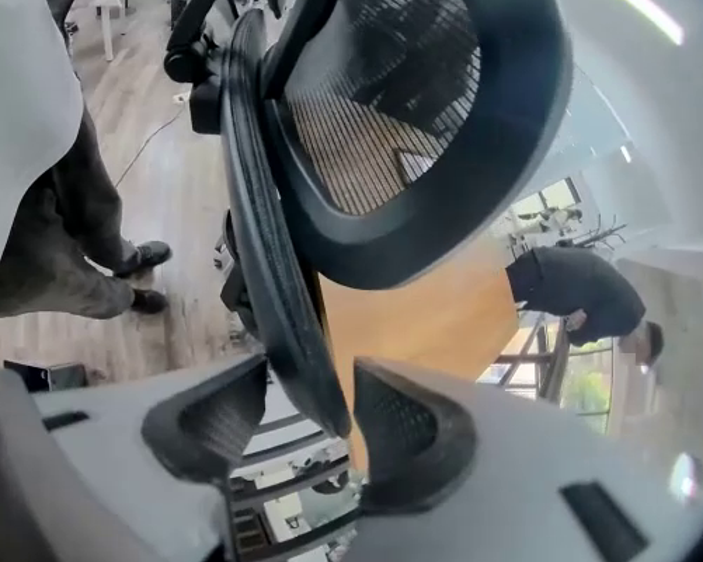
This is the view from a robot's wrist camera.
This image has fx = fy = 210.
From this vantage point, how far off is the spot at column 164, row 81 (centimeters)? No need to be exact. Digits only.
76
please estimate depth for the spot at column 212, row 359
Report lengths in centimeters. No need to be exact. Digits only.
81
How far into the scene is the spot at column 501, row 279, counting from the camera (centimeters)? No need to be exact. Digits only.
88
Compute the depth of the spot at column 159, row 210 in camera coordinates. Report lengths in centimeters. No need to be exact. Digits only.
75
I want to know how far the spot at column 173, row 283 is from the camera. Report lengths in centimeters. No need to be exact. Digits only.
77
